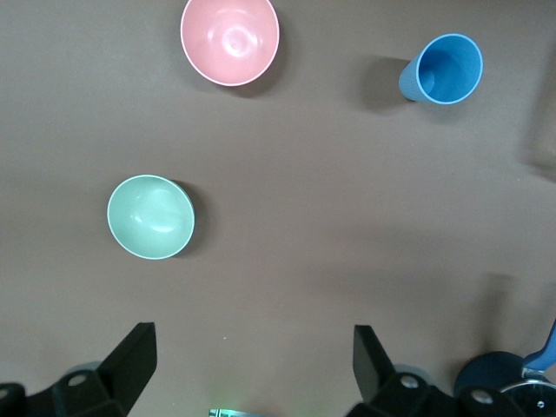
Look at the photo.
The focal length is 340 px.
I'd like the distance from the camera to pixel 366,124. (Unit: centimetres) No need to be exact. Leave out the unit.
54
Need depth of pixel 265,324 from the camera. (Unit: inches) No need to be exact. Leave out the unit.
24
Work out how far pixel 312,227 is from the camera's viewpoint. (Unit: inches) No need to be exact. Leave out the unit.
23
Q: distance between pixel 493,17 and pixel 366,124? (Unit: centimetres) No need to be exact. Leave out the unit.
24
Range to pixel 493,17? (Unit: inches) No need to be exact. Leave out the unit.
20
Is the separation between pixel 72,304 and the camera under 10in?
Nope.
